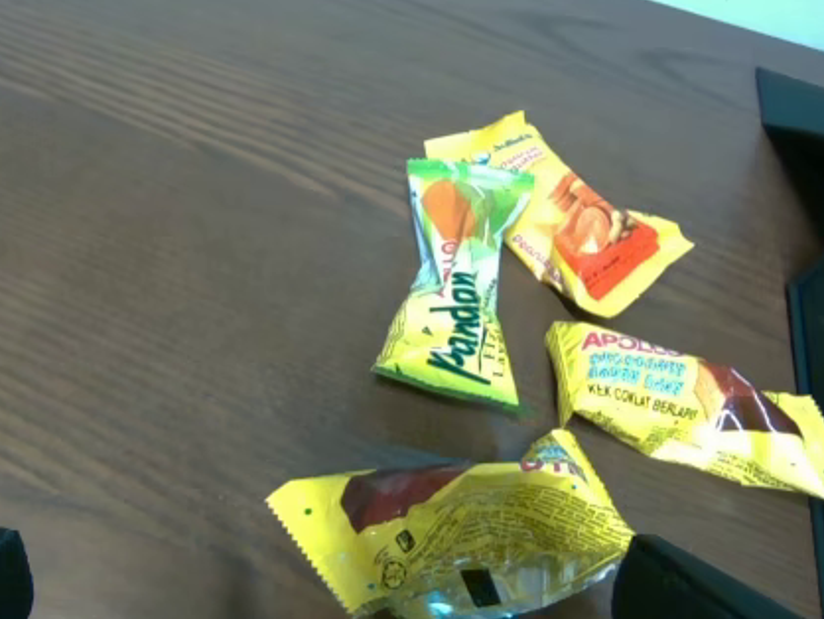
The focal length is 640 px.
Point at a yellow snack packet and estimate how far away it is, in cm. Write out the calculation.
Location: (456, 545)
Edge pixels: (312, 565), (614, 508)
Size in the image = √((614 − 312)² + (565 − 508)²) = 307 px
Actual size ≈ 8.9 cm
Depth = focal length × actual size ÷ size in the image = 640 × 8.9 ÷ 307 = 18.6 cm
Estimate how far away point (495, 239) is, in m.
0.268
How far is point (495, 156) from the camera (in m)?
0.299
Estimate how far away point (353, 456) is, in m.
0.230
